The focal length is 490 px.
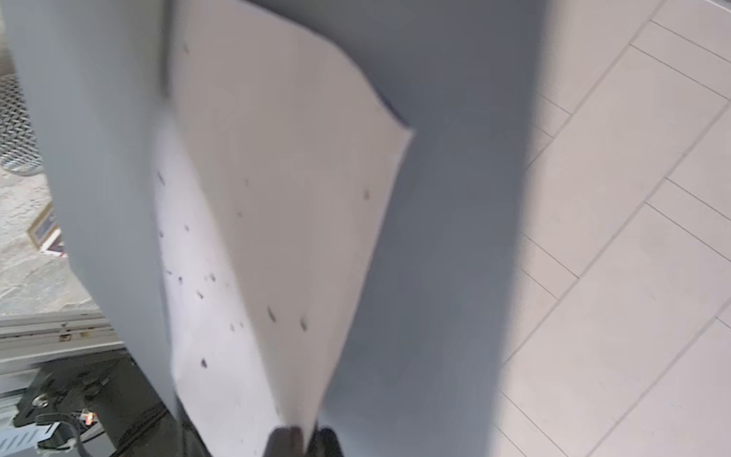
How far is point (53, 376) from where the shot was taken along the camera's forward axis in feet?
1.393

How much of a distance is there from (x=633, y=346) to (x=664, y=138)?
0.788 ft

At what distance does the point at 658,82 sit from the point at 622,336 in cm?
29.9

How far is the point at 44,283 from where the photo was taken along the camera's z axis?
354 millimetres

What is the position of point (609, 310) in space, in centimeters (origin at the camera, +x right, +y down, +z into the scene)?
(29.5, 8.9, 65.6)

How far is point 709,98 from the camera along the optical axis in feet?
2.063

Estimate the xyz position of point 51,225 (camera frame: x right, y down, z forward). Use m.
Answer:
(-0.212, -0.002, 0.304)

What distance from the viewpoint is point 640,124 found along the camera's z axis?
0.650 meters

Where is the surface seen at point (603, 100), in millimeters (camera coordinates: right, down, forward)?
(306, -160, 663)

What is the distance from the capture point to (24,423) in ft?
1.409

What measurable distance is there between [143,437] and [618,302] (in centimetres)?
56.1

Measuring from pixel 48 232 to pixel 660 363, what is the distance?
66.1 centimetres

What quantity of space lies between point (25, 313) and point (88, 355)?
10.5 cm

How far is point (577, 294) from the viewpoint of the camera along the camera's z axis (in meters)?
0.666

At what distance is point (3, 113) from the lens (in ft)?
0.703

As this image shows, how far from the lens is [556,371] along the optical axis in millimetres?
671

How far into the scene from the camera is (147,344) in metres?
0.187
